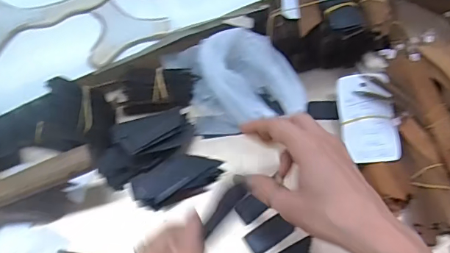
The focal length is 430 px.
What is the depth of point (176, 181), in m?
0.41
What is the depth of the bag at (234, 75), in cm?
46.7
